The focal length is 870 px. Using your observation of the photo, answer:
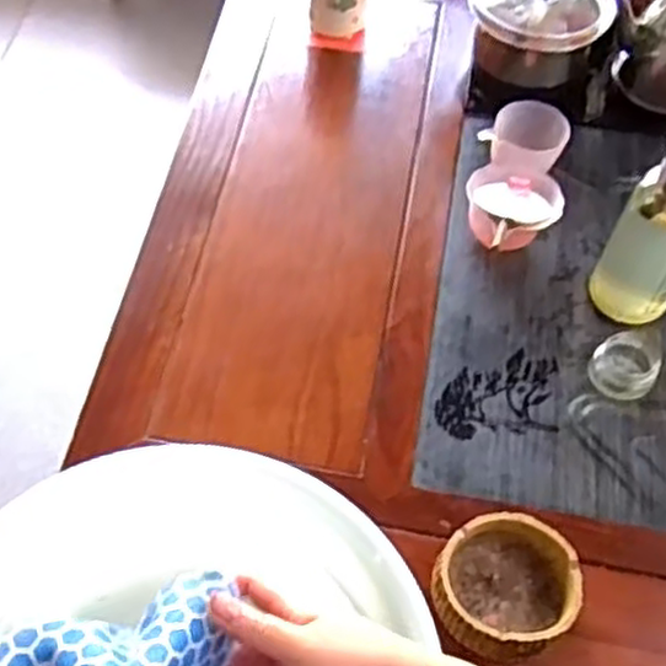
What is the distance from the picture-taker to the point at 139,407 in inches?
33.82

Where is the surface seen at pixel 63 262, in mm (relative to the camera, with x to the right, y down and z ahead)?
(-590, -151, 1891)

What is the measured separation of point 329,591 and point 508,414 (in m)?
0.316

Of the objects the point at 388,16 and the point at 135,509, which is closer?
the point at 135,509

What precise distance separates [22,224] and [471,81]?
1149 millimetres

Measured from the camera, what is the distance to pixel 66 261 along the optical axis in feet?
6.207

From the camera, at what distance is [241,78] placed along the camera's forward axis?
1.153 meters

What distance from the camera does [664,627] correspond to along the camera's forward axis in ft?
2.430

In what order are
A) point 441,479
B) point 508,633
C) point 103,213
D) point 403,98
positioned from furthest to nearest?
point 103,213, point 403,98, point 441,479, point 508,633

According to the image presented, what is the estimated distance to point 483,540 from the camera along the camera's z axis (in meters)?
0.778

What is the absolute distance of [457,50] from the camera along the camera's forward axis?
1.203 m

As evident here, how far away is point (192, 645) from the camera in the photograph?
0.467 m

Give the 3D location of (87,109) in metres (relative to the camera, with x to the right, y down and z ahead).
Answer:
(-0.595, -0.528, 2.148)

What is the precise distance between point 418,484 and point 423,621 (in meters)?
0.241

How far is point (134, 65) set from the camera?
2.233 m

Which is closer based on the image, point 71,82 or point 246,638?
point 246,638

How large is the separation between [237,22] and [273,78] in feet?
0.413

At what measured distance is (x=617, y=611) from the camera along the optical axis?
0.741 meters

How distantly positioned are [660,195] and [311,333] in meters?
0.355

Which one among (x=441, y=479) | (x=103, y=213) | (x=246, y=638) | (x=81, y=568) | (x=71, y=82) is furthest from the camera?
(x=71, y=82)

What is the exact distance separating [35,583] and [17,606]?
0.071 feet

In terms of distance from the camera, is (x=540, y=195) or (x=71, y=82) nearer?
(x=540, y=195)

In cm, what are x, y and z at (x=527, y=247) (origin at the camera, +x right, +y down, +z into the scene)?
(21.1, -8.9, 100.3)
